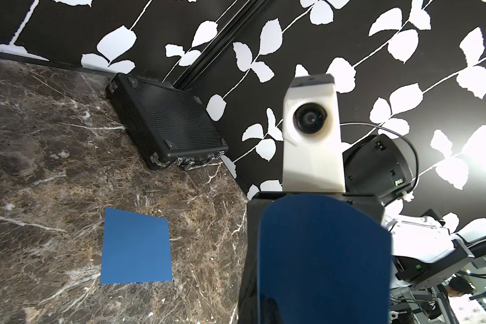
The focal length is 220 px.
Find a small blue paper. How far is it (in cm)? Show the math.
Pixel: (137, 238)
Opposite edges: (136, 213), (136, 282)
Apparent size = 282 - 213 = 69 px
Actual size ~ 11.5 cm
Depth = focal length * actual size / apparent size = 220 * 11.5 / 69 = 36.7 cm
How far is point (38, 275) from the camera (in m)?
0.26
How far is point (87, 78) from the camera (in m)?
0.47
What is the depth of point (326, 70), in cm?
69.6
